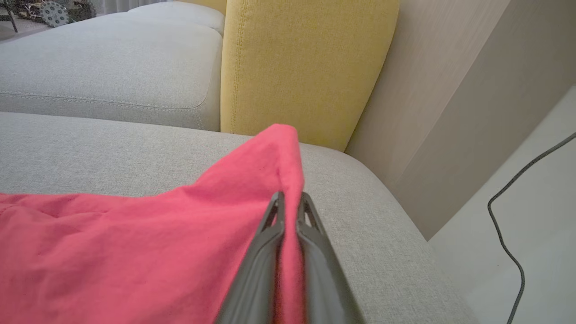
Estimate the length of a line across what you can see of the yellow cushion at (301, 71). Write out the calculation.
True size ≈ 30.6 cm
Edge pixels: (222, 68), (377, 75)
Size in the image = √((377 − 222)² + (75 − 68)²) = 155 px
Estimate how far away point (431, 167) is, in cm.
41.0
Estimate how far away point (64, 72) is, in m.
0.43
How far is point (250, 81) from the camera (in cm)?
41.2
